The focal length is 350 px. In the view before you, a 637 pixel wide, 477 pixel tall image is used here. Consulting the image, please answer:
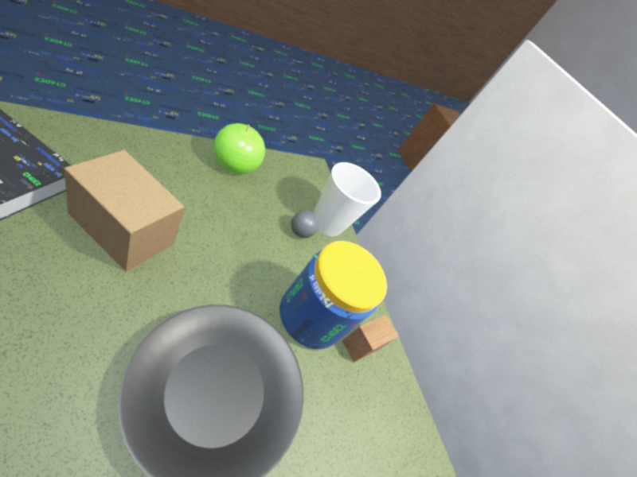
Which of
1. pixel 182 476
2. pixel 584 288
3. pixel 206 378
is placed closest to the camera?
pixel 182 476

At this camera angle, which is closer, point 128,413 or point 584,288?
point 128,413

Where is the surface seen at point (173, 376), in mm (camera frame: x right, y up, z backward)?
(-133, -127, -321)

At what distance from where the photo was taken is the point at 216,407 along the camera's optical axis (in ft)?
1.054

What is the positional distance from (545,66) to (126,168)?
0.618 metres

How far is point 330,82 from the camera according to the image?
2543 millimetres

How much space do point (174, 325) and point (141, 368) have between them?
0.152ft

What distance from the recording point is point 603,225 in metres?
0.478

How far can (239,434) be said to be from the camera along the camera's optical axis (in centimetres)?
31.7

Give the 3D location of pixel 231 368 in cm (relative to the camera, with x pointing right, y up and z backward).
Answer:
(-8.7, -13.0, -34.8)

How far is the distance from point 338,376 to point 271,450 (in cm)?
11.5

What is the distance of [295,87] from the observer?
226.2cm

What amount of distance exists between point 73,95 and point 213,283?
144.0 centimetres

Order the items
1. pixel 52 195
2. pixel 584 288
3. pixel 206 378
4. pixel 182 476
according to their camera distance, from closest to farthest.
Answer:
pixel 182 476, pixel 206 378, pixel 52 195, pixel 584 288

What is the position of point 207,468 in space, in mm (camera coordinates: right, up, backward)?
(-90, -188, -284)

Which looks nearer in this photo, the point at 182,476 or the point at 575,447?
the point at 182,476

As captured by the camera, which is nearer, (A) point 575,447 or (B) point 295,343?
(B) point 295,343

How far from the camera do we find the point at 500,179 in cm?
60.6

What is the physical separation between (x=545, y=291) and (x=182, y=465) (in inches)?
21.07

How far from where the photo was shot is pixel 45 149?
380mm

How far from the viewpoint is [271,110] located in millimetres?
1968

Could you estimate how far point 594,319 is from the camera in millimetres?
483

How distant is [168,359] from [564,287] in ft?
1.768
